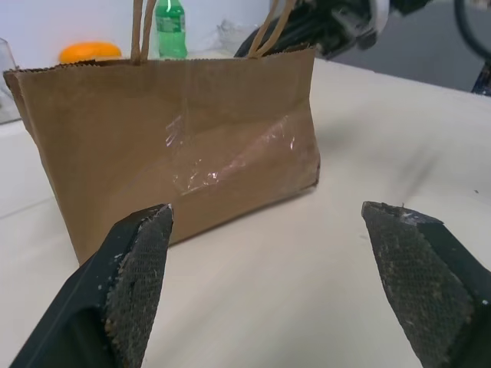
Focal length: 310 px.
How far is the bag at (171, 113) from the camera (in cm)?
22.2
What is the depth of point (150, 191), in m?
0.211
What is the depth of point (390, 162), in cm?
34.3
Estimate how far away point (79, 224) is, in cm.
18.3
